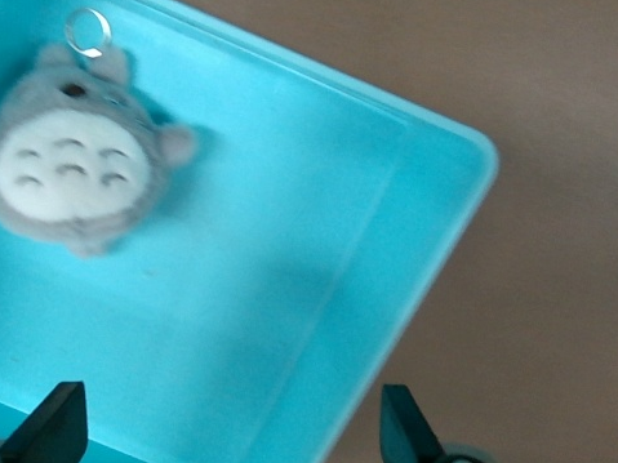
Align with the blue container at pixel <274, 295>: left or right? right
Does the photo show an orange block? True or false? False
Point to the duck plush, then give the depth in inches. Not found
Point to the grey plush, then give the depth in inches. <69, 169>, 9 inches
